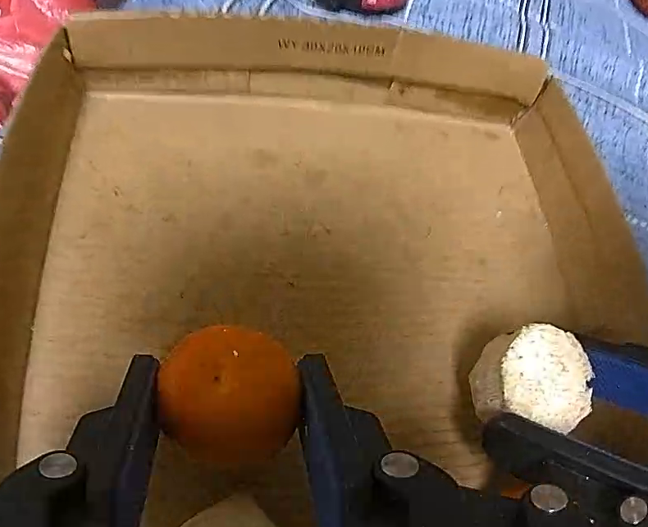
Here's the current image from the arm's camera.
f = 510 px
farther from lens, pixel 225,303 or pixel 548,183: pixel 548,183
pixel 495,422 depth: 12.2 cm
pixel 50,194 or pixel 239,173 farther away: pixel 239,173
pixel 159,339 camera range: 14.2 cm
Euclidean pixel 159,339–pixel 50,194: 6.4 cm
lens-to-pixel 600,387 distance: 13.2 cm
true distance pixel 239,173 to pixel 548,183: 12.9 cm
